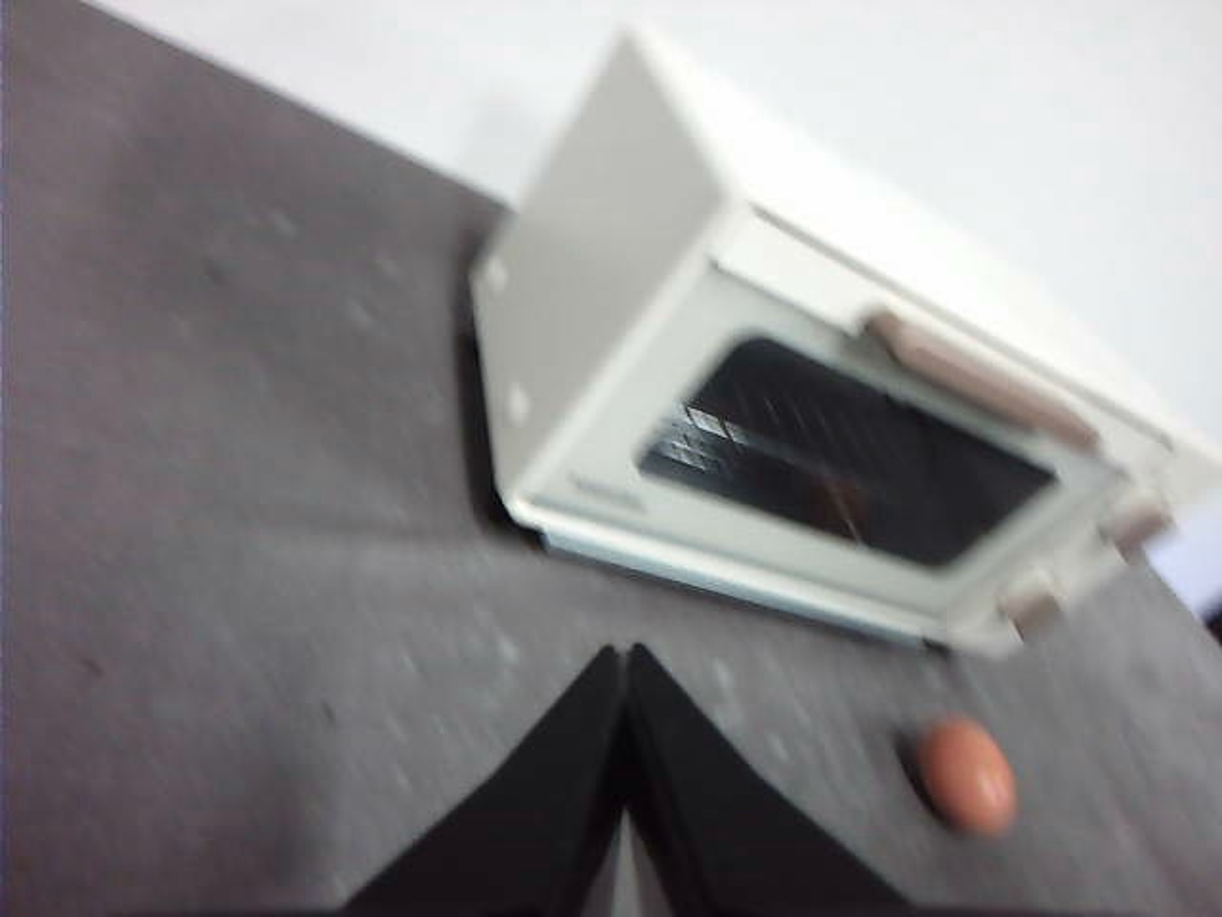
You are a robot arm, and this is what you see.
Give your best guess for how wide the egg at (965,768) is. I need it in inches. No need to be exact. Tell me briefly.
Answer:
The real-world width of the egg at (965,768) is close to 2 in.
